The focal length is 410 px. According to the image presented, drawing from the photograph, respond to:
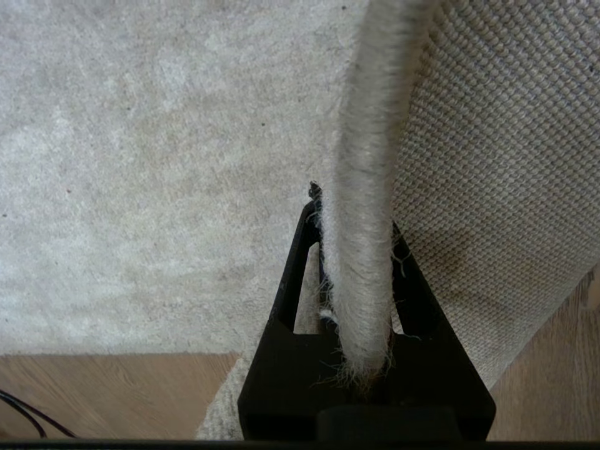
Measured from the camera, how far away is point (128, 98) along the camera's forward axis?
0.902 ft

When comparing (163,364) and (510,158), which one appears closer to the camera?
(510,158)

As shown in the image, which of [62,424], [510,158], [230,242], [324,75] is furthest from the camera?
[62,424]

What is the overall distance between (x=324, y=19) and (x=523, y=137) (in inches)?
4.82

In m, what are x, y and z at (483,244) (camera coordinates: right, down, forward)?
(0.084, 0.009, 0.182)

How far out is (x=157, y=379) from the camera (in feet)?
1.58

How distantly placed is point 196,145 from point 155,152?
0.03 m

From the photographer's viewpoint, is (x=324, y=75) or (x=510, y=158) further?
(x=324, y=75)

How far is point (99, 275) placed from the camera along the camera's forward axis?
390 millimetres

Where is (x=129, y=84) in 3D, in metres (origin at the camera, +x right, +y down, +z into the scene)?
(-0.110, -0.091, 0.268)

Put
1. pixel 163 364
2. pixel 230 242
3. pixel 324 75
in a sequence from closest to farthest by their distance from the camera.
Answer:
pixel 324 75
pixel 230 242
pixel 163 364

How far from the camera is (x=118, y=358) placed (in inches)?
18.62

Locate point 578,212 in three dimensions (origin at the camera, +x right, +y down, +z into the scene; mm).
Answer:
(128, -6, 181)

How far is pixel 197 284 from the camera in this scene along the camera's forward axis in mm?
367

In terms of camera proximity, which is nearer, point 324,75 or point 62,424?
point 324,75

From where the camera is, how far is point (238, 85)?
9.94 inches

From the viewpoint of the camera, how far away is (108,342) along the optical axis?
456 millimetres

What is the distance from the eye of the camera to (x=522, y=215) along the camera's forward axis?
17.8 centimetres

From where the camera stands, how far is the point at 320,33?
0.738 feet

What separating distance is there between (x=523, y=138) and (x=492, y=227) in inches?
1.57

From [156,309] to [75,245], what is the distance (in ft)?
0.31

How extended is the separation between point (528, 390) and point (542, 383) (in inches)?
0.65

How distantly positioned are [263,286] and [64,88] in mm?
206
